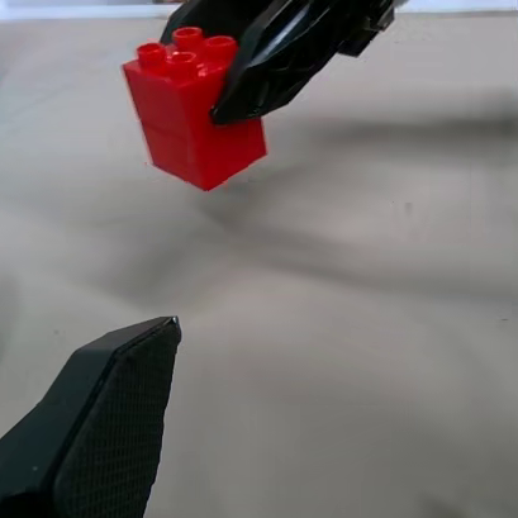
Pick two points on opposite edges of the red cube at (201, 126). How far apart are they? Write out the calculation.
Actual size ≈ 4.9 cm
Edges: (173, 37), (220, 183)
Size in pixels = √((220 − 173)² + (183 − 37)²) = 153 px
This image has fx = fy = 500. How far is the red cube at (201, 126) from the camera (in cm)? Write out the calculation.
Depth = focal length × actual size ÷ size in pixels = 500 × 4.9 ÷ 153 = 16.0 cm
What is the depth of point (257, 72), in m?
0.150
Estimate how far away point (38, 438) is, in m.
0.061
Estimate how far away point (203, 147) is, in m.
0.161
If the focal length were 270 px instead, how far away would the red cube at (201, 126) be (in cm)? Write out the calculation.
Depth = focal length × actual size ÷ size in pixels = 270 × 4.9 ÷ 153 = 8.6 cm
